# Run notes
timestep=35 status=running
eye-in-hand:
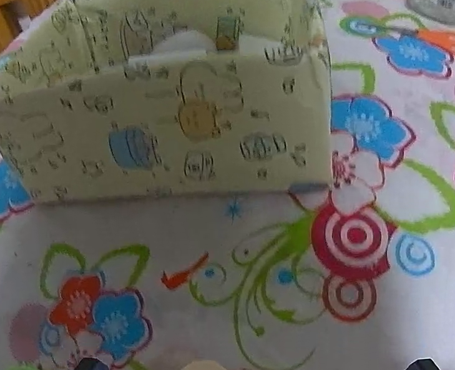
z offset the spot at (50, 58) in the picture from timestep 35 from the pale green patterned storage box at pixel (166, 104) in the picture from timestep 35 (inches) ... 2.9
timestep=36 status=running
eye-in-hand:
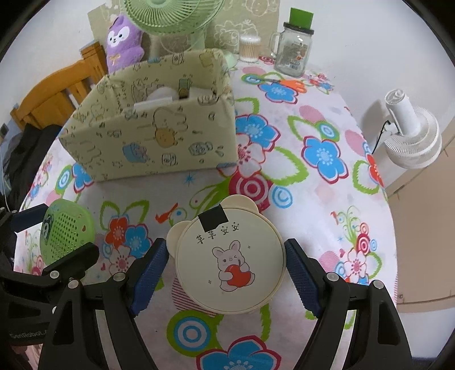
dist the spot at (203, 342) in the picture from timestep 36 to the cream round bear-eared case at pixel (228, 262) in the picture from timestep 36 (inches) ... 4.4
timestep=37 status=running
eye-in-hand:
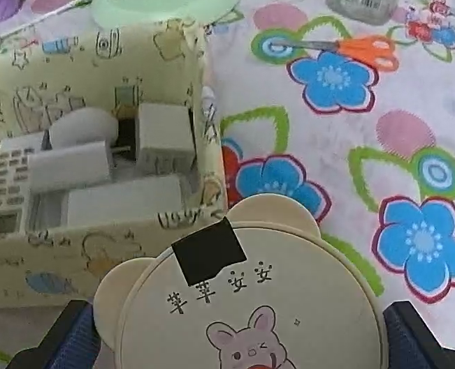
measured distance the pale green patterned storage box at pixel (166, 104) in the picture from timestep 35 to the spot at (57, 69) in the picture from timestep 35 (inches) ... 5.5
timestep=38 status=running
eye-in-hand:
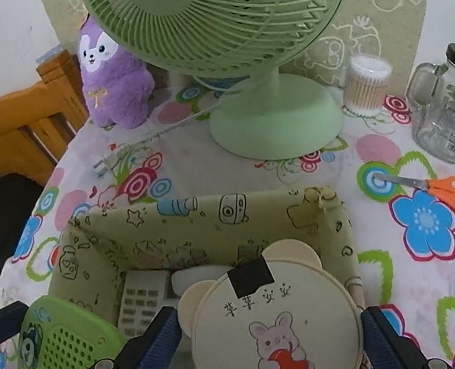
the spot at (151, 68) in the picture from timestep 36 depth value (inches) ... 7.7
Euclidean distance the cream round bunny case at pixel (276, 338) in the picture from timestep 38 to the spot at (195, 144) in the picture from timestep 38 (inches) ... 11.3
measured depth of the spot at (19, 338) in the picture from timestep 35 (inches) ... 7.8
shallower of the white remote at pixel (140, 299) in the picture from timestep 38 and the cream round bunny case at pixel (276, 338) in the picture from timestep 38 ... cream round bunny case
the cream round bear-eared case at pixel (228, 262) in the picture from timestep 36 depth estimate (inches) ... 4.2
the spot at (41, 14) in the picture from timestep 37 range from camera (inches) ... 18.6
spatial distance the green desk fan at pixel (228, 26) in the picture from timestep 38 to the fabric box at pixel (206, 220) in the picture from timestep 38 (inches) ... 5.2
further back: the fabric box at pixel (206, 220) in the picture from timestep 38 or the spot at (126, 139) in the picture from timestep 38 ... spot at (126, 139) in the picture from timestep 38
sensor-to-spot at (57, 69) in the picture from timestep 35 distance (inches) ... 10.4
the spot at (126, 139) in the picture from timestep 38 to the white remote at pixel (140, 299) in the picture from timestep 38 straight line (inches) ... 10.5
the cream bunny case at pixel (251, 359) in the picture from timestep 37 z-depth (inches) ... 4.1
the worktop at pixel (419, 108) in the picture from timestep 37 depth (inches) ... 14.1
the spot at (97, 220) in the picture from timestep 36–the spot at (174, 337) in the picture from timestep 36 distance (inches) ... 6.7
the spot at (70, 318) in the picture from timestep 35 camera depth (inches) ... 8.0
